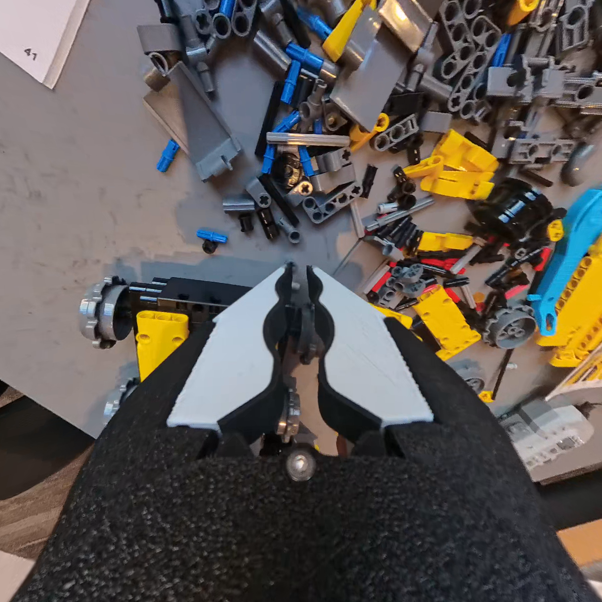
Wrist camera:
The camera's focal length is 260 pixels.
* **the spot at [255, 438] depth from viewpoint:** 7.4 centimeters
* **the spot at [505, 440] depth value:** 6.1 centimeters
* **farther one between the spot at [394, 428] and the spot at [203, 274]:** The spot at [203, 274]
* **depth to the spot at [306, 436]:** 26.0 centimeters
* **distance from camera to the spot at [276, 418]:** 7.5 centimeters
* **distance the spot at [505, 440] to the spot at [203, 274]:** 15.4 centimeters
